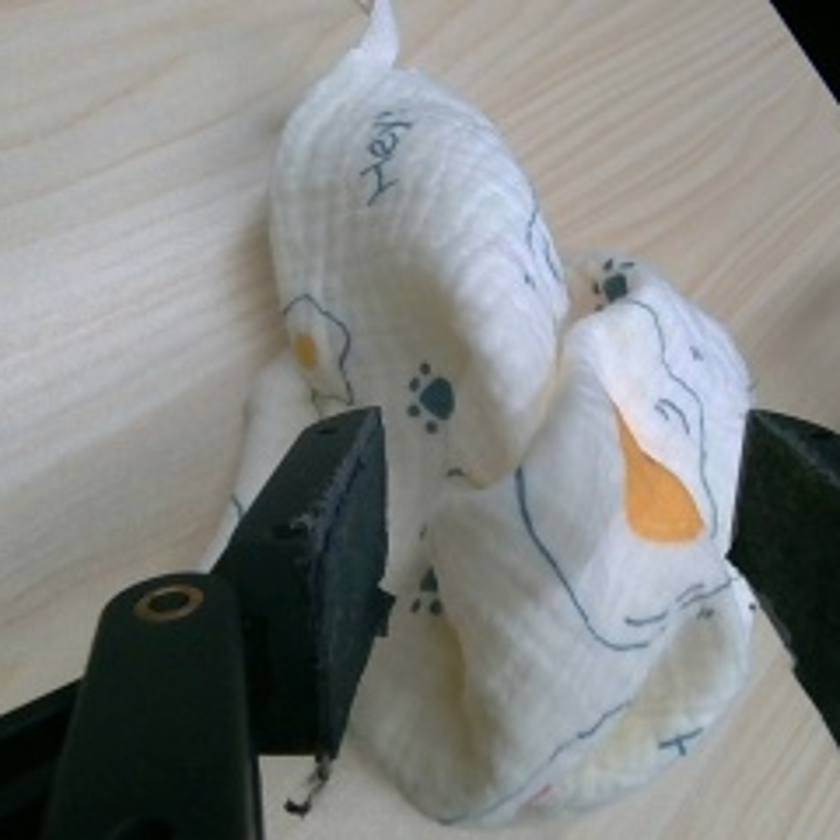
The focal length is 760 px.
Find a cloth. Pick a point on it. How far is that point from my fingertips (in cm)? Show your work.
Where the fingertips would meet: pixel (562, 470), depth: about 11.4 cm
Cloth: pixel (554, 383), depth: about 14.3 cm
Forward = object depth - fingertip depth = 14.3 - 11.4 = 2.9 cm
Right of the fingertips: about 0.1 cm
Down from the fingertips: about -1.4 cm
Total distance = sqrt(forward^2 + right^2 + down^2) = sqrt(2.9^2 + 0.1^2 + (-1.4)^2) = 3.2 cm
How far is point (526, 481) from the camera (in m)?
0.12
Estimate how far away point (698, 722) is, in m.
0.16
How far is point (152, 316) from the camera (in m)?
0.20
